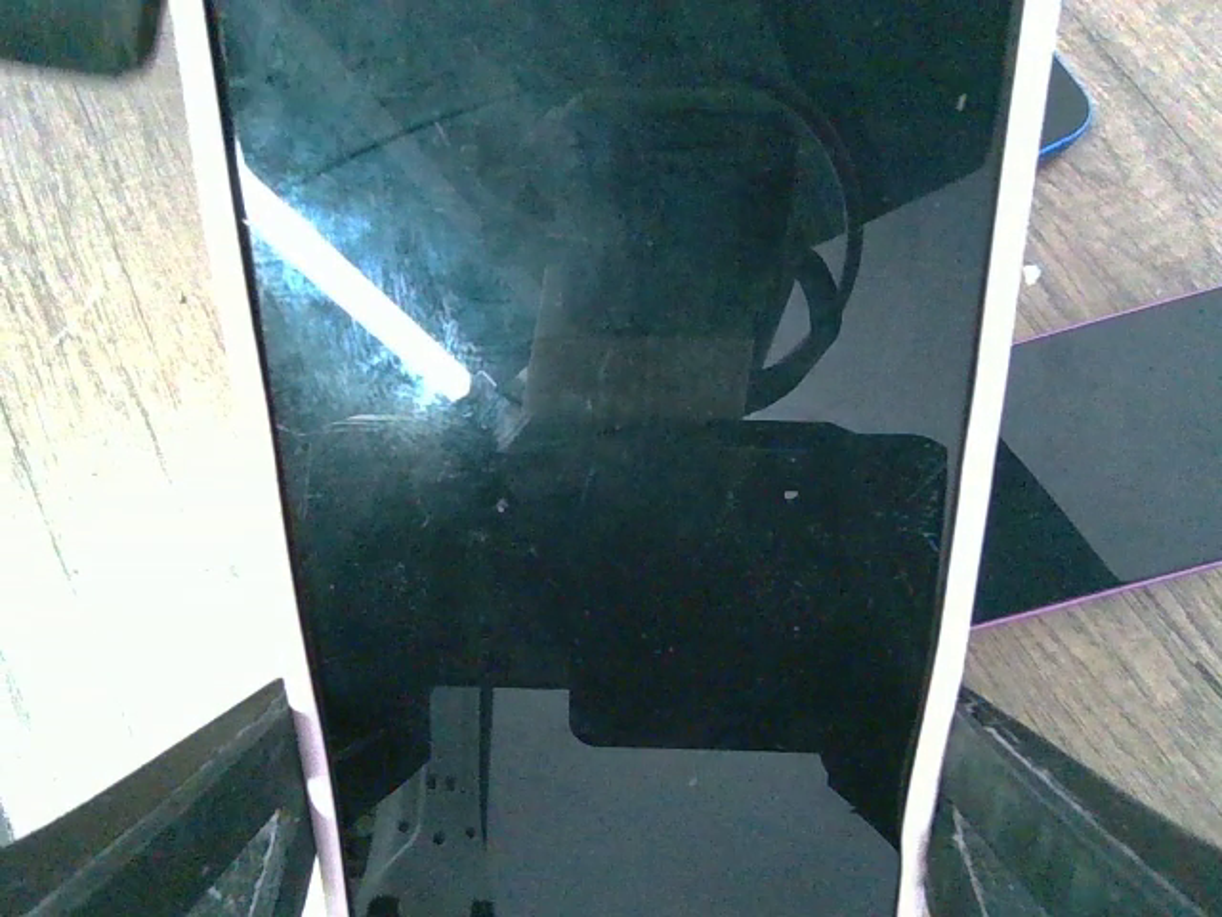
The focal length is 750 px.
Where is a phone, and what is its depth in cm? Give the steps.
Position in the image: (1104, 505)
Edge pixels: (1097, 321), (1097, 595)
Size in the image = 595 − 321 = 274 px
Physical size ≈ 7.5 cm
Depth = focal length × physical size / size in the image = 750 × 7.5 / 274 = 20.5 cm
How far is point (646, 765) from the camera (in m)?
0.09
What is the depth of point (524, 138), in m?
0.07
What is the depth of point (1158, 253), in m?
0.22
